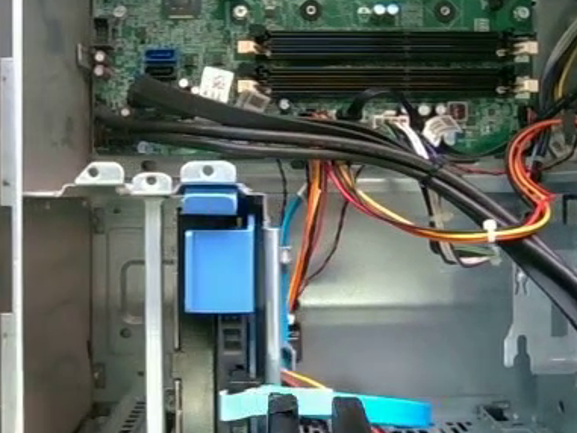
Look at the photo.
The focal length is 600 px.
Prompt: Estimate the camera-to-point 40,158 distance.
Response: 10.0 in

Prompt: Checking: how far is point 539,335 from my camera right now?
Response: 11.7 in

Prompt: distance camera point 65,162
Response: 11.3 in

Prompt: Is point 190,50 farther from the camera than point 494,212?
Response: yep

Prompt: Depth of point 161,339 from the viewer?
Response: 7.7 in

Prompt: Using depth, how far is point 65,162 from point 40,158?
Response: 1.3 in

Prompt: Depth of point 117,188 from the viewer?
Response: 7.6 in

